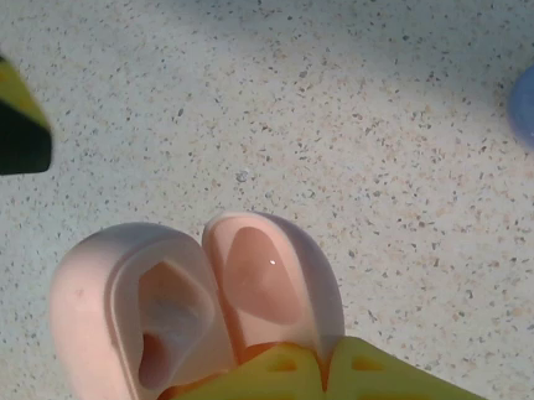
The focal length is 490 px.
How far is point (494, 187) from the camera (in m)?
0.24
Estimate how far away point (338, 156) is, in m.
0.27
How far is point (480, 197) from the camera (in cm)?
24.6
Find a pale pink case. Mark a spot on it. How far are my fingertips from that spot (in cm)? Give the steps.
Where the fingertips would meet: pixel (326, 365), depth ≈ 9.3 cm
Pale pink case: pixel (156, 311), depth ≈ 7.8 cm
Forward = object depth - fingertip depth = 7.8 - 9.3 = -1.5 cm
Right of the fingertips ≈ -2.7 cm
Down from the fingertips ≈ -1.4 cm
Distance = √(forward² + right² + down²) = √((-1.5)² + (-2.7)² + (-1.4)²) = 3.4 cm
